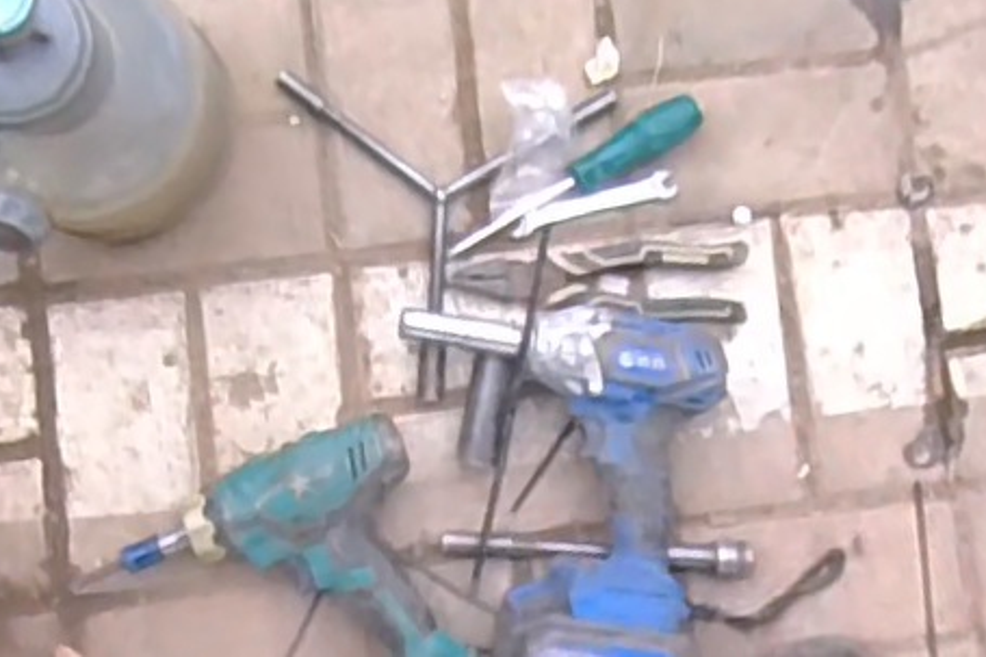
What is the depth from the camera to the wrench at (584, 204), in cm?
81.7
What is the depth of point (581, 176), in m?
0.798
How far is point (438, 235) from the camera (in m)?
0.795
